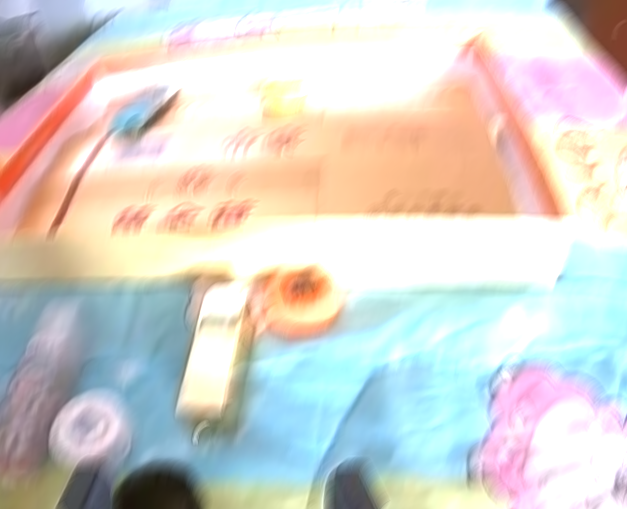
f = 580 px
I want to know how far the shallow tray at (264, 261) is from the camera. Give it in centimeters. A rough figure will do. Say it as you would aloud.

twenty-five centimetres

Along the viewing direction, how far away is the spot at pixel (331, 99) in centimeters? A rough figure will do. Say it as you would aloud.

thirty-nine centimetres

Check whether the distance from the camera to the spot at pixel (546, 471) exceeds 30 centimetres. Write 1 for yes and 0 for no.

0

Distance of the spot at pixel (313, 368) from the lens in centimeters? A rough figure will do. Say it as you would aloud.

twenty-two centimetres

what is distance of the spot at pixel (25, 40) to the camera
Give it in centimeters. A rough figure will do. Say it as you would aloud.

one hundred eighty-three centimetres

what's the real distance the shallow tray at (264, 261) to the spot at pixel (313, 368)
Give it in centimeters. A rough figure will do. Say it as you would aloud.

six centimetres

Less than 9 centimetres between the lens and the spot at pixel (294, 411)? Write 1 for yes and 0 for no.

0

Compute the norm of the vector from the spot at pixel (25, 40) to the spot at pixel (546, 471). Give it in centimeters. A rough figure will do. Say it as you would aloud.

two hundred eighteen centimetres

